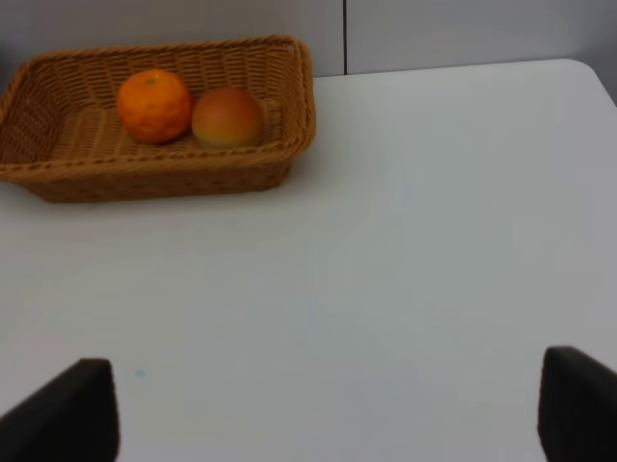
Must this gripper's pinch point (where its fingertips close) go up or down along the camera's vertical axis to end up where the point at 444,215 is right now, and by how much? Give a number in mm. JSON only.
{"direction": "up", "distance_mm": 48}

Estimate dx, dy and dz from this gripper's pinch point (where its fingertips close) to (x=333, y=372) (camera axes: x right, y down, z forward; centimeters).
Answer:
(1.4, 6.8, 30.0)

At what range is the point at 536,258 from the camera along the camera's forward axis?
1.565 feet

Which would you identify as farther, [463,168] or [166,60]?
[166,60]

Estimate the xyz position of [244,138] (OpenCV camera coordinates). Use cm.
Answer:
(-5.9, -9.1, 54.6)

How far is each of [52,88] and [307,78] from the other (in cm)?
27.7

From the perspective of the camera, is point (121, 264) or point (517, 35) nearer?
point (121, 264)

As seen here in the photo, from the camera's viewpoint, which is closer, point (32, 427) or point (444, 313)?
point (32, 427)

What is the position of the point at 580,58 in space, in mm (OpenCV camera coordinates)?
(316, -205, 678)

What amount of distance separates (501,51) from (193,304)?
1.492ft

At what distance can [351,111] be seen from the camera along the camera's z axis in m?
0.635

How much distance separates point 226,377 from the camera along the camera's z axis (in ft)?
1.385

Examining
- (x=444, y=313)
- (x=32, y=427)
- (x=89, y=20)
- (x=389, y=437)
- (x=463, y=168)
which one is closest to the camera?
(x=32, y=427)

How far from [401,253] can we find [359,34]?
0.924 ft

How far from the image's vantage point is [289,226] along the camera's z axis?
52.2 cm

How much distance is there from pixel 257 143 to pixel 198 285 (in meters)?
0.161

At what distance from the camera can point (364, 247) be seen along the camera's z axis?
1.636 ft

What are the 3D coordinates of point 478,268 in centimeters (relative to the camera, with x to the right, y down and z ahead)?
(13.9, 2.7, 47.4)

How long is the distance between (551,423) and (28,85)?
61.7cm

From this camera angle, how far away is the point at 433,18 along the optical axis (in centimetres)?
63.2

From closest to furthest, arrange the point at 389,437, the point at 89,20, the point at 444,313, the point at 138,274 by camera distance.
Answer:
the point at 389,437, the point at 444,313, the point at 138,274, the point at 89,20

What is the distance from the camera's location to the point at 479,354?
421 mm

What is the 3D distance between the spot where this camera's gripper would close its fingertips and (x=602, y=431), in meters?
0.050

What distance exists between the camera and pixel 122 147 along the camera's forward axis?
0.595m

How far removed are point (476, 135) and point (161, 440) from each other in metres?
0.411

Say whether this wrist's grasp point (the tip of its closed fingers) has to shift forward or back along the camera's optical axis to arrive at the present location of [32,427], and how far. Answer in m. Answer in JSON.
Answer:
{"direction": "back", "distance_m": 0.030}

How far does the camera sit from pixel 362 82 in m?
0.673
